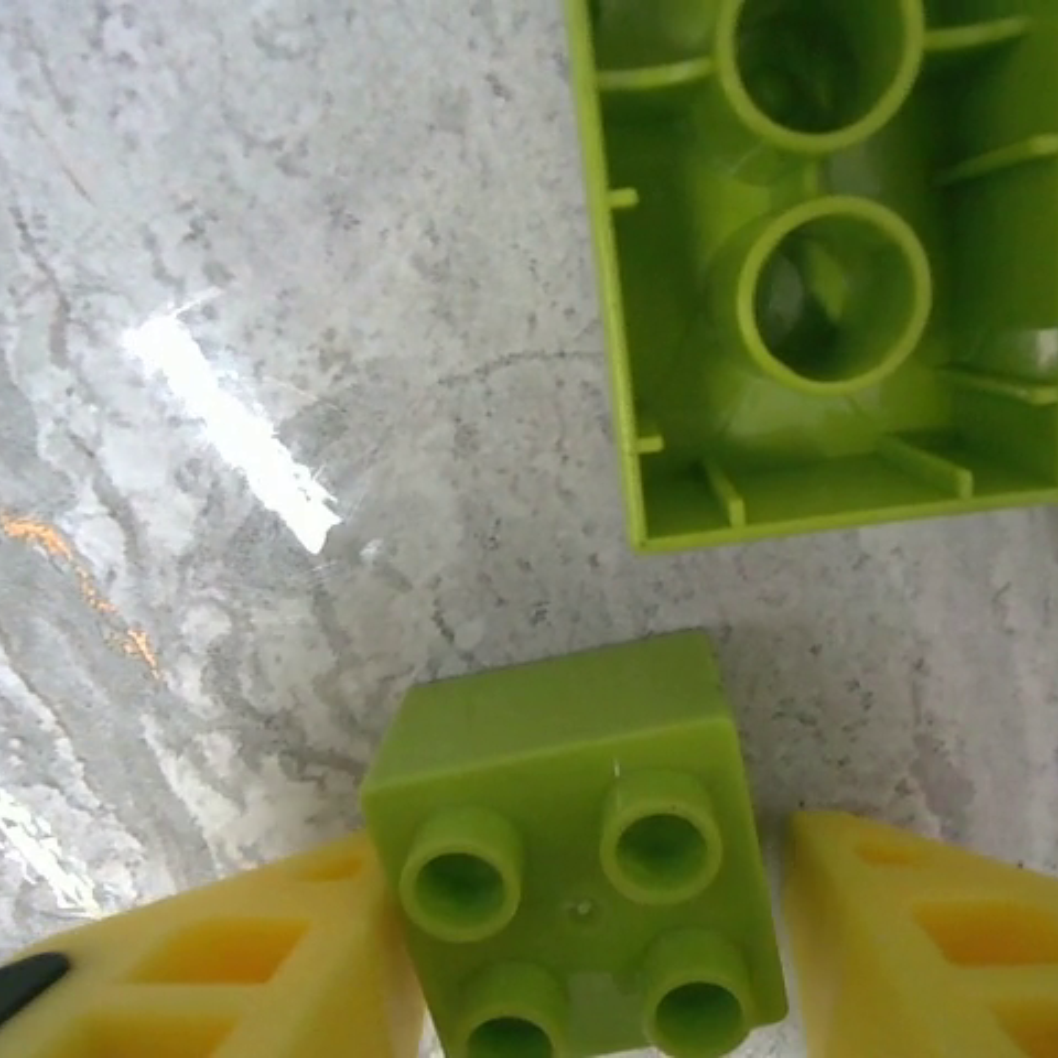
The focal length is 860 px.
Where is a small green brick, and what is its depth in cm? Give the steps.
Location: (558, 810)
Edges: (403, 905), (755, 833)
Size in pixels = √((755 - 403)² + (905 - 833)²) = 359 px
Actual size ≈ 2.9 cm
Depth = focal length · actual size / size in pixels = 860 · 2.9 / 359 = 6.9 cm
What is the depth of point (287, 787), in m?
0.091
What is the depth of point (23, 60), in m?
0.073
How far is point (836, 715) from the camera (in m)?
0.090
